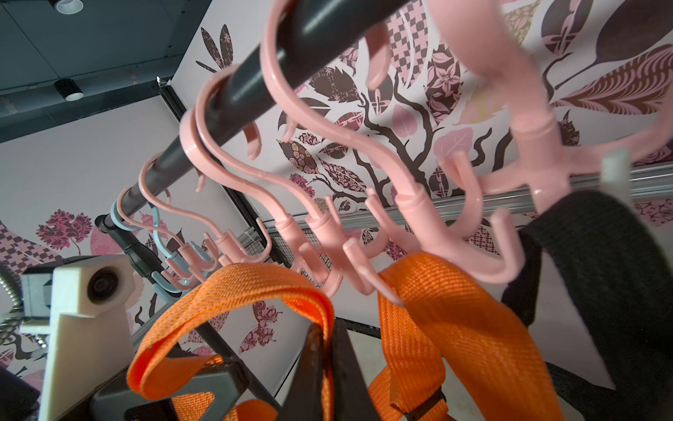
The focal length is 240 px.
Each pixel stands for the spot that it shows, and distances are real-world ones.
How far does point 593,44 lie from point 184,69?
2.690 feet

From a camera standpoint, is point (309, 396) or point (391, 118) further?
point (391, 118)

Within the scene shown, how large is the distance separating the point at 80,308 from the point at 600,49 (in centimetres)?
52.8

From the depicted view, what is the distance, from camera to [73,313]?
14.4cm

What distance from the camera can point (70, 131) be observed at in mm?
579

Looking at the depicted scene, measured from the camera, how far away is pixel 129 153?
0.657 m

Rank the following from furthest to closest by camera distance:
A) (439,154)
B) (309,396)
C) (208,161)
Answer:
(439,154), (208,161), (309,396)

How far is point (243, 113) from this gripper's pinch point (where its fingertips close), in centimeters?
9.5

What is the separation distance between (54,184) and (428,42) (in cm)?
82.9

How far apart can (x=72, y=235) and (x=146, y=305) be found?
0.760ft

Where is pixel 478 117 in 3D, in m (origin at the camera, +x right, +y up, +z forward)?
(0.231, 0.122, 0.361)

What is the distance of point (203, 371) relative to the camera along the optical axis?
0.490ft

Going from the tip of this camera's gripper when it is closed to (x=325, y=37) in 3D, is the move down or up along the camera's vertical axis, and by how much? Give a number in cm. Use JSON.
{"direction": "up", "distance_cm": 9.7}

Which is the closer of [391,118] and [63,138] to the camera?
[391,118]

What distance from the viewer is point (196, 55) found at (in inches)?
23.53

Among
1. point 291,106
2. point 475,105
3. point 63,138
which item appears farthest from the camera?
point 63,138

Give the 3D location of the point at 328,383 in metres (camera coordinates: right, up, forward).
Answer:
(0.000, -0.055, 0.077)

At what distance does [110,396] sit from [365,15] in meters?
0.220

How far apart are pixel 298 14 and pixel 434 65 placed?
0.353 meters

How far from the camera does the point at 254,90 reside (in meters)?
0.092

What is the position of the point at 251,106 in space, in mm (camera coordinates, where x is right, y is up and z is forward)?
(-32, 37, 98)

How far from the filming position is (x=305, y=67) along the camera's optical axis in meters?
0.080

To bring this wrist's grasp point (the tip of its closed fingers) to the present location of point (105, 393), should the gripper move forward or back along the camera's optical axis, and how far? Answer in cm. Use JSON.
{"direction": "forward", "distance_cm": 4.5}

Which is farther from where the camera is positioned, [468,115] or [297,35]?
[468,115]

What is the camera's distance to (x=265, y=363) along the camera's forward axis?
0.829 metres

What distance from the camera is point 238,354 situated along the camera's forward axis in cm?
77.9

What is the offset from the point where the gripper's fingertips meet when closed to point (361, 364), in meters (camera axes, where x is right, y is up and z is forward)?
(0.102, -0.413, 0.628)
